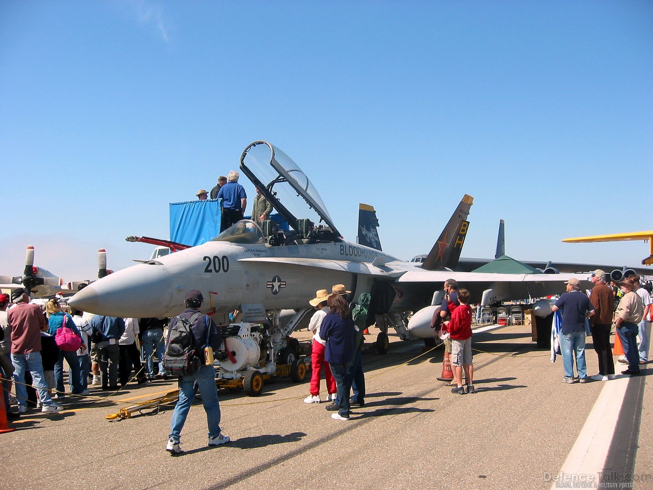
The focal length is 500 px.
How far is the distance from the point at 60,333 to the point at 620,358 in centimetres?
1056

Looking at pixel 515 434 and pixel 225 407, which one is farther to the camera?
pixel 225 407

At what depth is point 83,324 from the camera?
8680mm

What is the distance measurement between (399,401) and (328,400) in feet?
3.21

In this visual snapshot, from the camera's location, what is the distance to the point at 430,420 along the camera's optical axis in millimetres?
5762

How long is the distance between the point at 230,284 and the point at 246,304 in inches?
21.4

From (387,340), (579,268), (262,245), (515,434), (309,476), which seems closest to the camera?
(309,476)

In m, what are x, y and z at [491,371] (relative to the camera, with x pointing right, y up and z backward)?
(3.09, -2.37, -9.38)

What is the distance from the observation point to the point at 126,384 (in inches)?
362

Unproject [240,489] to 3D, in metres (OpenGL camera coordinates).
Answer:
(-0.66, -1.87, -3.84)

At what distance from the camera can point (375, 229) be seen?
17.6 m

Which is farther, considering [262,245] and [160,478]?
[262,245]

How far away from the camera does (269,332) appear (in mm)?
8883

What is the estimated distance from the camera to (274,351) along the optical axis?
8.77 metres

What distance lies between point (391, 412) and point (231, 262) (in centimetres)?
382

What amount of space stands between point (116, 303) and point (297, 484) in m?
4.13

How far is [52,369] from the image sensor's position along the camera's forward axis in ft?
25.4

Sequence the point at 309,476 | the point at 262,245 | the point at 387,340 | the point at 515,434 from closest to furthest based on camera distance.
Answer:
the point at 309,476 → the point at 515,434 → the point at 262,245 → the point at 387,340

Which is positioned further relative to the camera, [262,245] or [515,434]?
[262,245]

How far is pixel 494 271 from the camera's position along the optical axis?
19906mm

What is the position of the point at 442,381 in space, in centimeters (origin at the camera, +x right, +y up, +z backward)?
(196, -230, -848)

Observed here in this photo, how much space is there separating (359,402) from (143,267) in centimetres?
371

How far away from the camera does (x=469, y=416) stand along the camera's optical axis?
19.4 ft
